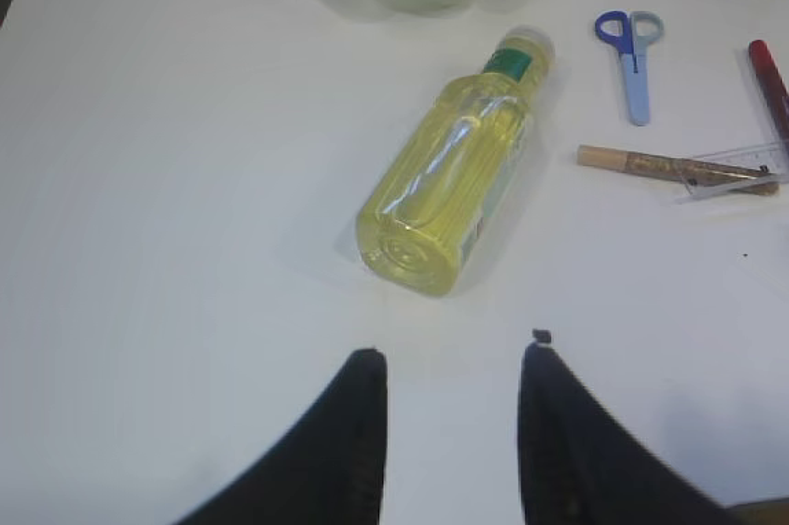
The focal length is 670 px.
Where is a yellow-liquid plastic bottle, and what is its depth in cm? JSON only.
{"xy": [422, 219], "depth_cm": 36.0}
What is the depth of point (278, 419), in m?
0.35
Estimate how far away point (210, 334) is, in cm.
38.2
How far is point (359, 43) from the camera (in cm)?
53.4
